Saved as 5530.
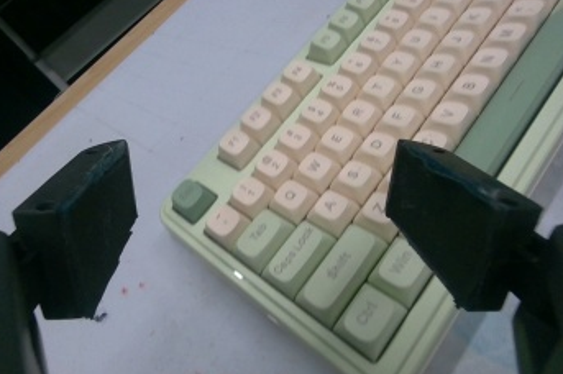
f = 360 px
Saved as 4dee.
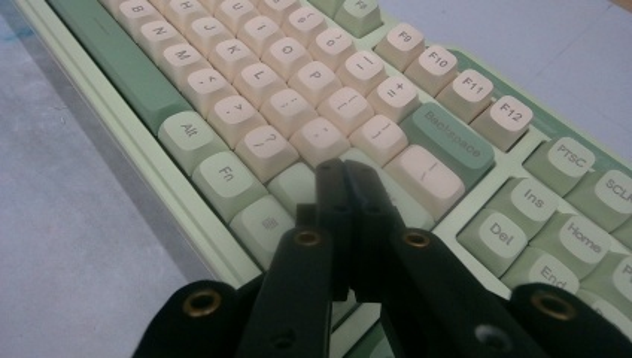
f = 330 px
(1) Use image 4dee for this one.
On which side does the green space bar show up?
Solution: left
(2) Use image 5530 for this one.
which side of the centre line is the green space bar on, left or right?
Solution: right
